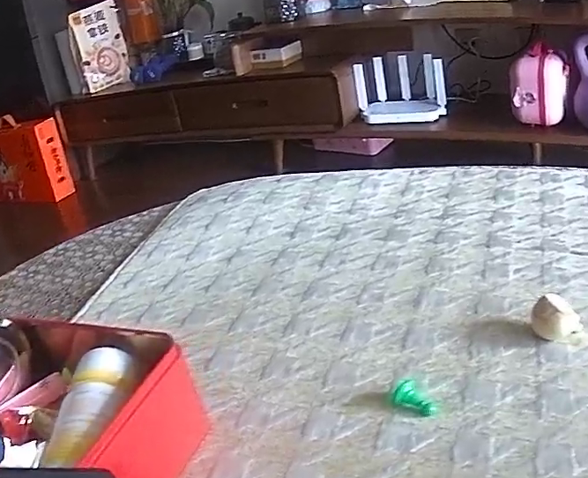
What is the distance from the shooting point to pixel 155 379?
1.101ft

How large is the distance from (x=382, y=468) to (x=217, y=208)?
1.231ft

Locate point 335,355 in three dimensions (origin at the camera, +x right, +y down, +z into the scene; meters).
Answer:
(0.027, 0.076, 0.421)

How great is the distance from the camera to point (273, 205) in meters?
0.635

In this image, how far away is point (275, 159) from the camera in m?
2.164

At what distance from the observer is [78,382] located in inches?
14.20

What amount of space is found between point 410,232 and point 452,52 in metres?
1.558

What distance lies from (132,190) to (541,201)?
73.83 inches

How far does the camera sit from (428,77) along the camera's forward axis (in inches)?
73.88

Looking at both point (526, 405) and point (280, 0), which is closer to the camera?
point (526, 405)

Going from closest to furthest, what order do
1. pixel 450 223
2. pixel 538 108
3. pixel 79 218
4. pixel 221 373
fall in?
pixel 221 373
pixel 450 223
pixel 538 108
pixel 79 218

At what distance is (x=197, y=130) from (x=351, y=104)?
1.751ft

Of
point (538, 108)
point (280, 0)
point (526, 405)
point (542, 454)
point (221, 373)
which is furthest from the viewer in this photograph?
point (280, 0)

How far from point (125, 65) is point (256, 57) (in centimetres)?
66.7

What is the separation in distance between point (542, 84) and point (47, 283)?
1.368 metres

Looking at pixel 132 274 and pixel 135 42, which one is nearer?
pixel 132 274

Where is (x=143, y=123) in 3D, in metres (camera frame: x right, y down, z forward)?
(-0.524, -0.408, 2.220)

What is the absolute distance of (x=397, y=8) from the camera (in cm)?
186.3

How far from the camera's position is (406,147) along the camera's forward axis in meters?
2.059

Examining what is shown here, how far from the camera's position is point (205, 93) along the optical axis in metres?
2.043

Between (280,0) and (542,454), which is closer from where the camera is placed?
(542,454)

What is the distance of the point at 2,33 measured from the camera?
232.7 cm

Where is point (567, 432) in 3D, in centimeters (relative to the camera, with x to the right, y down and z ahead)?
(14.5, 10.1, 31.6)
